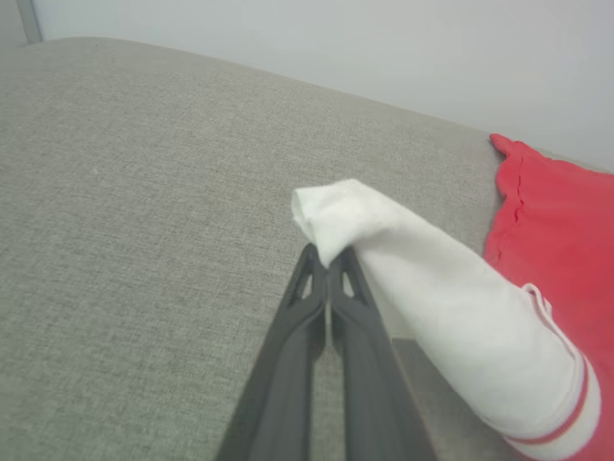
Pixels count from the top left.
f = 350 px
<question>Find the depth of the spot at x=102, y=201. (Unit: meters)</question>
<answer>0.21m.</answer>
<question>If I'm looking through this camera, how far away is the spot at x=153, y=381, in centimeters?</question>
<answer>The spot at x=153, y=381 sits about 15cm away.</answer>
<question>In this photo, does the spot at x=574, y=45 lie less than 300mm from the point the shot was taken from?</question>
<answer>no</answer>
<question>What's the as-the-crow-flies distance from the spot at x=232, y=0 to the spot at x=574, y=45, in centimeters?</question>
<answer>Estimated: 51cm.</answer>
